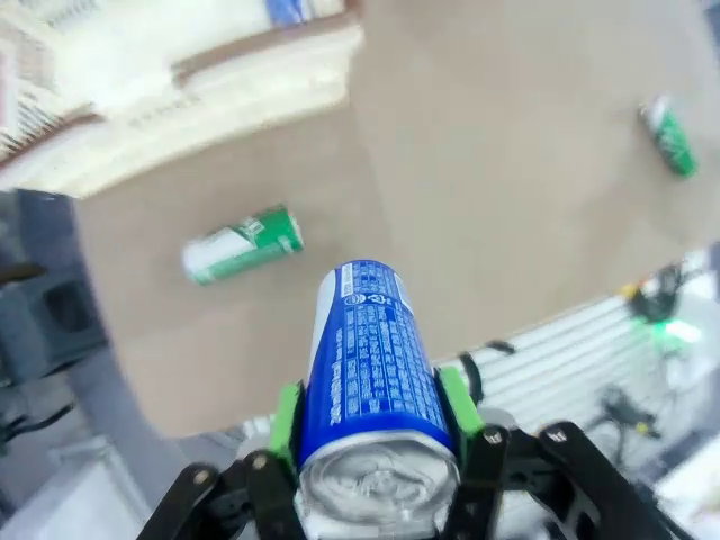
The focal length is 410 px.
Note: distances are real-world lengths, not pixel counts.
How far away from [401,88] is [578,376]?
2.046 ft

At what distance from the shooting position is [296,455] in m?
0.113

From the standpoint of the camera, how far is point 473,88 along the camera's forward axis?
48.7 cm

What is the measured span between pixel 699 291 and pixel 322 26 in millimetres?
953

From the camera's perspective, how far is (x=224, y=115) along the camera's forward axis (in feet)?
1.258

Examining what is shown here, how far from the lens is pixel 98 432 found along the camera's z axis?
1.291 m

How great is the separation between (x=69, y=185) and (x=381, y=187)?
1.251 feet

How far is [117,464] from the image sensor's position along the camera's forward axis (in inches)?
51.48

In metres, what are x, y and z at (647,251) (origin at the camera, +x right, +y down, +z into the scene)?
(0.465, -0.041, 0.548)

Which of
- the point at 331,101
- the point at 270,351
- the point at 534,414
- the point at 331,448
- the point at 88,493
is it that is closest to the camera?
the point at 331,448

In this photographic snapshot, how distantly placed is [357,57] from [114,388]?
1.401m

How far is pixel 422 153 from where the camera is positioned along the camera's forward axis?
0.490m

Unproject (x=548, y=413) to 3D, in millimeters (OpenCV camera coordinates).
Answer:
(367, 268, 711)

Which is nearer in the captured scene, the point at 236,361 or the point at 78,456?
the point at 236,361

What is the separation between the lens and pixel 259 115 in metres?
0.422

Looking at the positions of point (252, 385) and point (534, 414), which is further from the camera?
point (534, 414)

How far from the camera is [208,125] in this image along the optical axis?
40.1 centimetres

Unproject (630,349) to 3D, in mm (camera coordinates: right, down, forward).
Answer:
(569, 154, 722)

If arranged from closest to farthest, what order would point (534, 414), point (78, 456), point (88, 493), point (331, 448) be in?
point (331, 448)
point (534, 414)
point (88, 493)
point (78, 456)

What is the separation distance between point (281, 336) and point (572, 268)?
0.413 m

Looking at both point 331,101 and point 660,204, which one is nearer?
point 331,101

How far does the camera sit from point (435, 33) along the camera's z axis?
47.2 centimetres

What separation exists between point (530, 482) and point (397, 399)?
46mm
